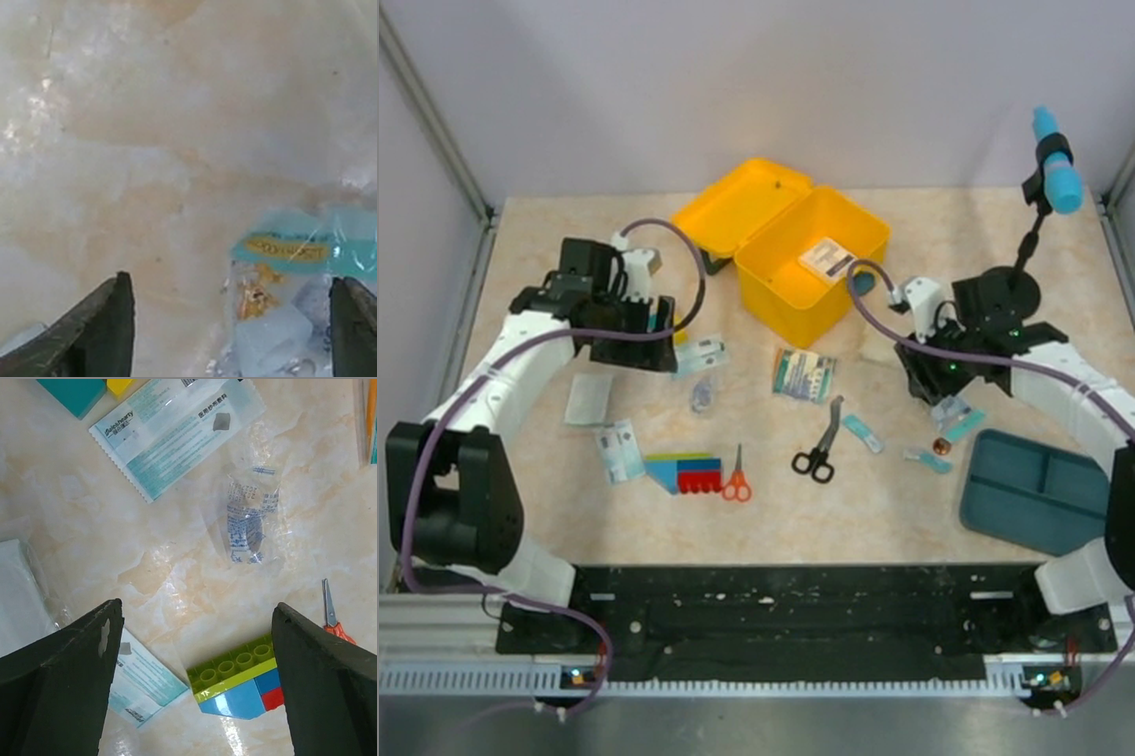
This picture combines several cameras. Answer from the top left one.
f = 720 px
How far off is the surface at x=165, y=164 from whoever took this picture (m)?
0.215 m
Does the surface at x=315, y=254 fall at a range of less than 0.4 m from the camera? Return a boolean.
true
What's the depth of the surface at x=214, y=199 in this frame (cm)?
21.7 cm
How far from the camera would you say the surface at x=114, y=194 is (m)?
0.219 m
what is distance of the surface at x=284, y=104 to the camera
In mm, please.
209 mm
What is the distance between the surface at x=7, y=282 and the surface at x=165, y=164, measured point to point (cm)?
6.2 cm
